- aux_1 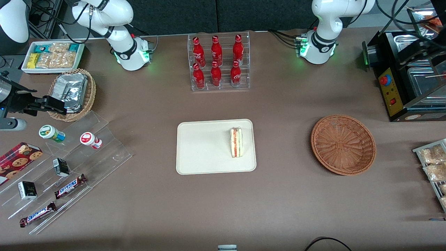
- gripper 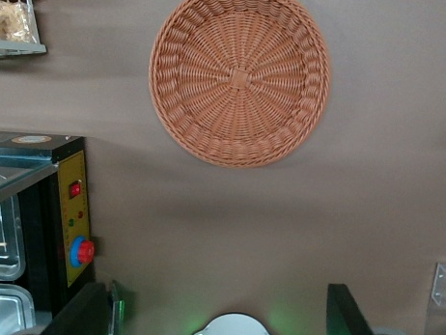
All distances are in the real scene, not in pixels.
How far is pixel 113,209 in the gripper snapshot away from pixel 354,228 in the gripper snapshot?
About 47.3 cm
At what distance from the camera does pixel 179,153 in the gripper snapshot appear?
About 70.6 cm
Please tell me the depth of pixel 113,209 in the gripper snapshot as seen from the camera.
About 75.0 cm
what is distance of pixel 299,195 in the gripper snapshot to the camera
About 70.4 cm
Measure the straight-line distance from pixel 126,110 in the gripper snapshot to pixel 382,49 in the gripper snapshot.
About 46.0 cm
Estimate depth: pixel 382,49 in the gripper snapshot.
About 62.0 cm
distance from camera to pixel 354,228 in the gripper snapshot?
About 71.1 cm
